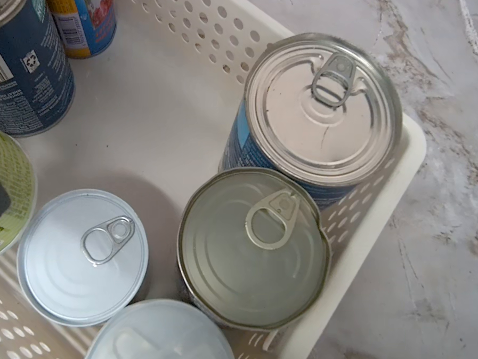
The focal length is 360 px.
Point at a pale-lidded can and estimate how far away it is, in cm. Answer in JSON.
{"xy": [255, 255], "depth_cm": 17.1}
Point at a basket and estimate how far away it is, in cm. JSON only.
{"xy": [138, 140], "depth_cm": 29.7}
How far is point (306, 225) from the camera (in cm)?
17.6
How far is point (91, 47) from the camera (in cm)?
30.7
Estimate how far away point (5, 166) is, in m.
0.178
